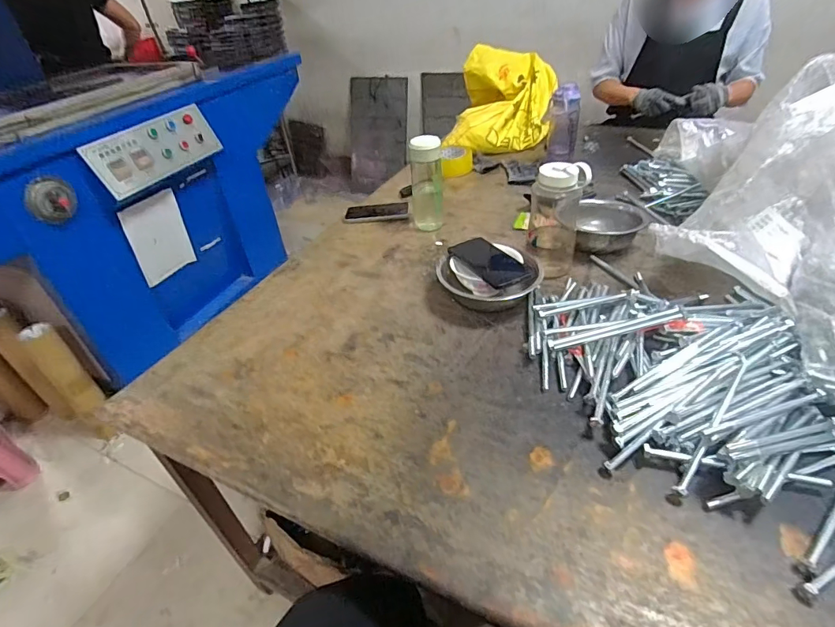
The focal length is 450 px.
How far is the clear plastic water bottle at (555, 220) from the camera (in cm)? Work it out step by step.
Edges: (573, 162), (545, 278)
True size ≈ 22.1 cm
Size in the image = sqrt((573 - 545)^2 + (278 - 162)^2) = 119 px
Depth = focal length * true size / size in the image = 450 * 22.1 / 119 = 83.6 cm
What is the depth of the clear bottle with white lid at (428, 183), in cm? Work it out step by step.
Edges: (424, 135), (428, 231)
True size ≈ 21.7 cm
Size in the image = sqrt((428 - 424)^2 + (231 - 135)^2) = 96 px
Depth = focal length * true size / size in the image = 450 * 21.7 / 96 = 101.7 cm
